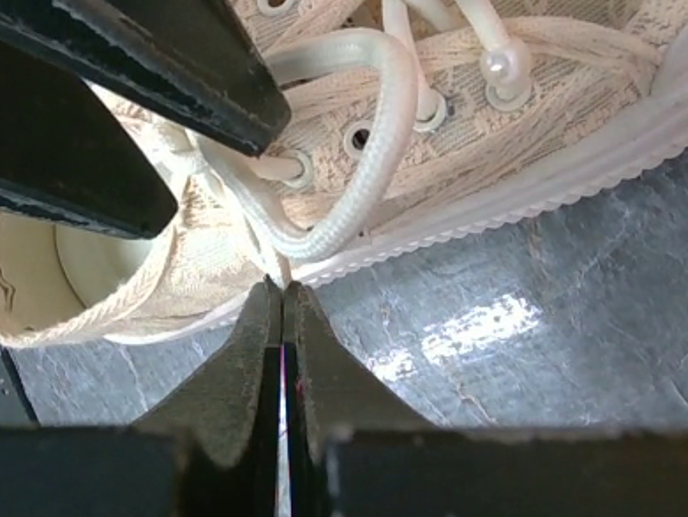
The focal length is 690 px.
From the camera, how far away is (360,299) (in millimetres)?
223

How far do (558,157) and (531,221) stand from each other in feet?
0.160

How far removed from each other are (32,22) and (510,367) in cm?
16.7

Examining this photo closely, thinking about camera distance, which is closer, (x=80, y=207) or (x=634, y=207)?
(x=80, y=207)

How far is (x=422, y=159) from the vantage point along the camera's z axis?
0.481 feet

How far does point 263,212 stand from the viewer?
0.132 m

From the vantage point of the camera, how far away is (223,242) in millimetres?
159

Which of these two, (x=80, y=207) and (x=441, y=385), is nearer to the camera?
(x=80, y=207)

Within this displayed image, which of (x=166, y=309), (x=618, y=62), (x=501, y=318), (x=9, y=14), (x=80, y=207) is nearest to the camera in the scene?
(x=9, y=14)

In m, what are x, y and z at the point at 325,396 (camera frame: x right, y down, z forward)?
(-0.003, 0.018, 0.090)

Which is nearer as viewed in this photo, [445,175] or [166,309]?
[445,175]

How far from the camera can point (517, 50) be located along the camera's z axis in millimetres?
128

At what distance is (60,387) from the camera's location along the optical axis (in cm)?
30.4

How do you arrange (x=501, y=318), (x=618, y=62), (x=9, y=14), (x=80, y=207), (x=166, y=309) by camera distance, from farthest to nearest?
(x=501, y=318)
(x=166, y=309)
(x=618, y=62)
(x=80, y=207)
(x=9, y=14)

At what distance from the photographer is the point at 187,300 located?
177 mm

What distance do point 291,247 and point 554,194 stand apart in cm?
7.0

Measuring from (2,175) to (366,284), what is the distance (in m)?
0.140

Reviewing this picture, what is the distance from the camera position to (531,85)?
0.137 meters

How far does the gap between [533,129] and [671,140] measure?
3.2 centimetres

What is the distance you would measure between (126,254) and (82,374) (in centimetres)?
10.8

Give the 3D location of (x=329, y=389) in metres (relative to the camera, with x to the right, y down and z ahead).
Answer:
(-0.002, 0.017, 0.092)

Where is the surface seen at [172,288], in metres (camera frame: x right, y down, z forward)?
(-0.043, 0.007, 0.169)

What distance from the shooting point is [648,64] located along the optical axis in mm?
130
